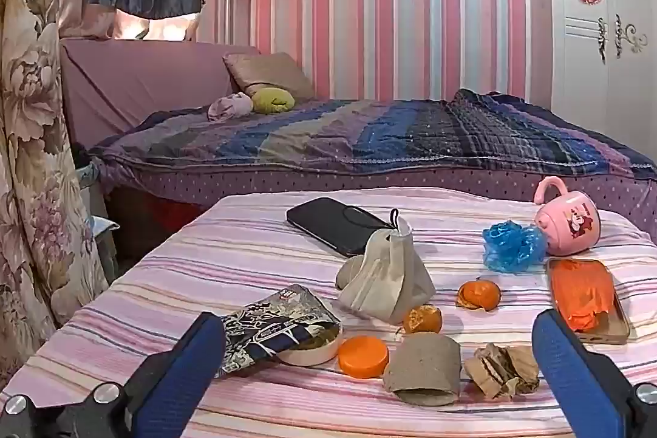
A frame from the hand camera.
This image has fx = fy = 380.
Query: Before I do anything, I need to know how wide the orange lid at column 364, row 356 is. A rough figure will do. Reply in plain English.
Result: 0.04 meters or so.
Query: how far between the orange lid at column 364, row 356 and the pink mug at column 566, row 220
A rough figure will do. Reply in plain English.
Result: That's roughly 0.30 meters.
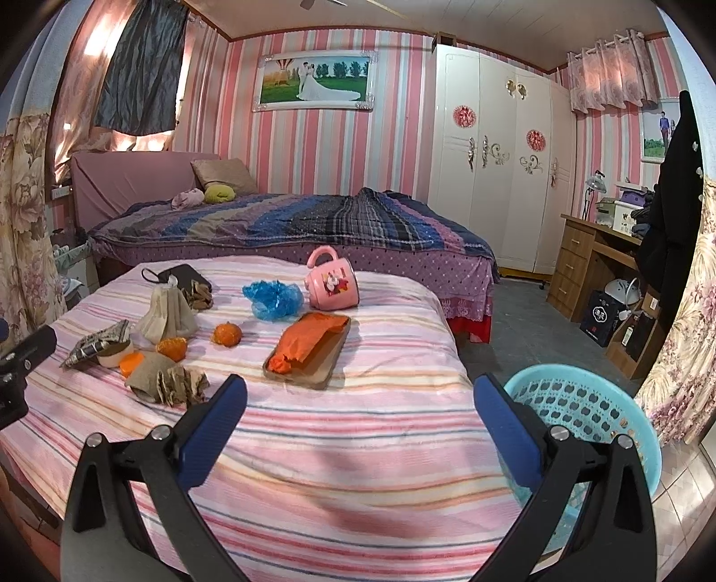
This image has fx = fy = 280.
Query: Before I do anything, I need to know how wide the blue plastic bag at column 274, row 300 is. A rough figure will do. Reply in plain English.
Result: 0.05 meters or so.
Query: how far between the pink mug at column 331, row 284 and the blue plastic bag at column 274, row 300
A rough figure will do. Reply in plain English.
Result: That's roughly 0.09 meters.
